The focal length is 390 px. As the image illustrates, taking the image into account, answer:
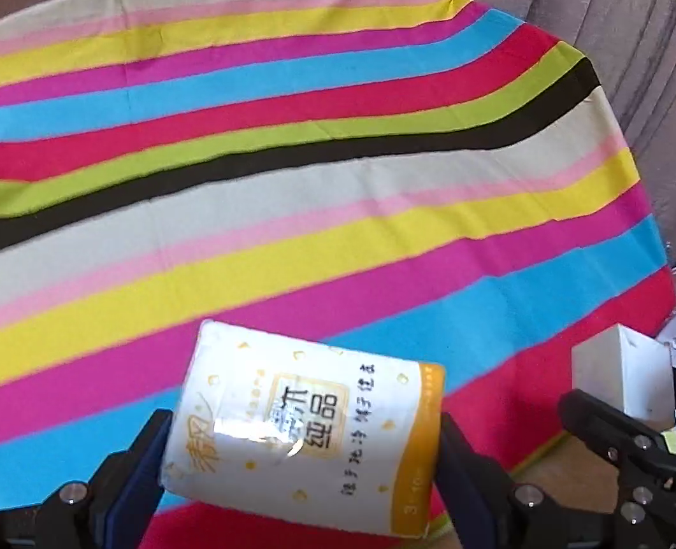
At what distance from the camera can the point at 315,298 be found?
259 mm

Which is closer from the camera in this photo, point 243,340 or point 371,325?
point 243,340

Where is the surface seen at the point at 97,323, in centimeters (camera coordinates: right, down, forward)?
(-15.4, 2.9, 21.6)

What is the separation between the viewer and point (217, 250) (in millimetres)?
271

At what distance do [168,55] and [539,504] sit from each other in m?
0.54

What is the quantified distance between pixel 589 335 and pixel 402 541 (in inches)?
9.12

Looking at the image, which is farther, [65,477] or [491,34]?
[491,34]

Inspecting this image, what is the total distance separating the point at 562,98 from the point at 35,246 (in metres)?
0.61

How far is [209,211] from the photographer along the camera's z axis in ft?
0.97

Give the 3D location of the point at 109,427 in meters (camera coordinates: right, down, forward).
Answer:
(-0.125, 0.083, 0.177)

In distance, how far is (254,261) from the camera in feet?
0.89

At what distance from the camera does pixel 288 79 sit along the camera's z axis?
0.45m

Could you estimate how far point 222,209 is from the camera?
29.9cm

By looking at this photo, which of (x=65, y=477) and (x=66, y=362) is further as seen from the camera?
(x=66, y=362)

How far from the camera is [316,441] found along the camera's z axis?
0.306 feet

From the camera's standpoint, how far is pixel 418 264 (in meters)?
0.29

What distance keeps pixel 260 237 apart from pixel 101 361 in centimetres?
14.3

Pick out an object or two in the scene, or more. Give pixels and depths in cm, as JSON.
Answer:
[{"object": "tissue pack", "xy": [307, 435], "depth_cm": 9.4}]
